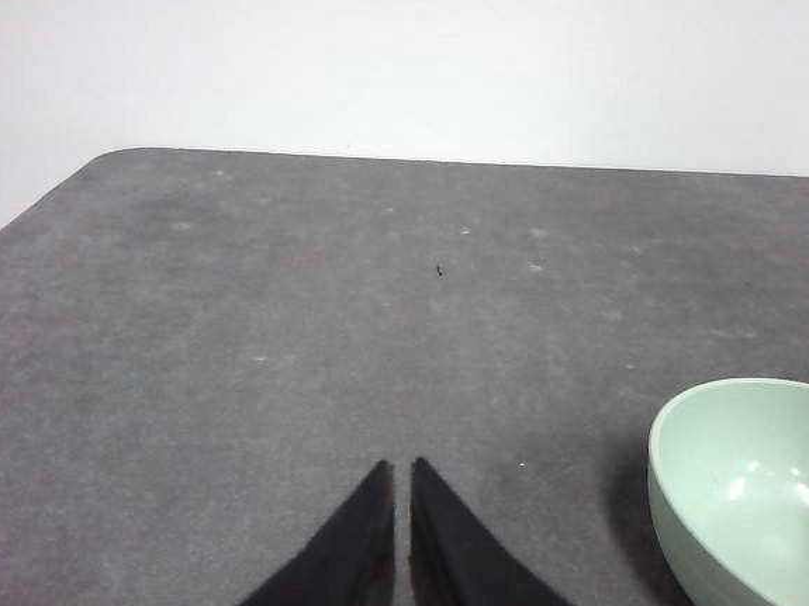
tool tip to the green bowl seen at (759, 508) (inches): 9.1
